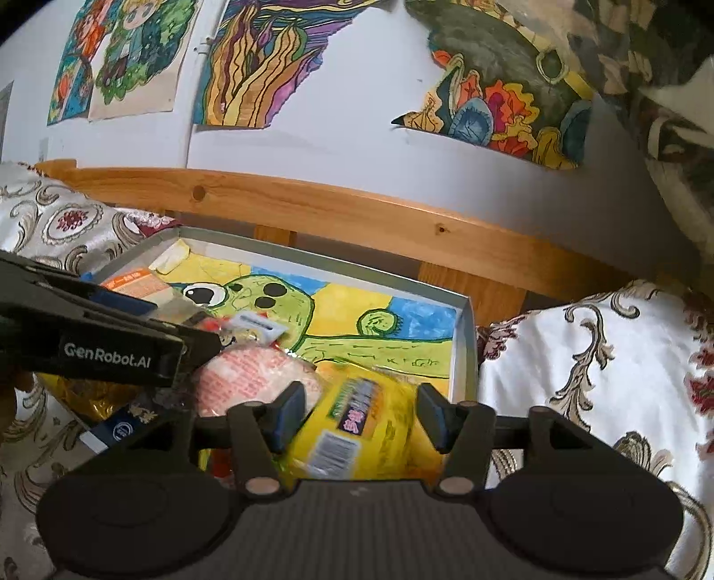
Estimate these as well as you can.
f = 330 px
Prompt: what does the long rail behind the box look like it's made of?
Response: it looks like it's made of wood.

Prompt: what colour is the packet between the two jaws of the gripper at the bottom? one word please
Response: yellow

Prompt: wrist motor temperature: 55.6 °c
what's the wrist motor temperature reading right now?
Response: it's 55.6 °c

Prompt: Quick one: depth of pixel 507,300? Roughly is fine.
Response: Judging by eye, pixel 507,300 is 13 in from the camera.

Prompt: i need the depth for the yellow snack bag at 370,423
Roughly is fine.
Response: In this image, the depth of the yellow snack bag at 370,423 is roughly 5 in.

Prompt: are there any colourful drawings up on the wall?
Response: yes, there are several

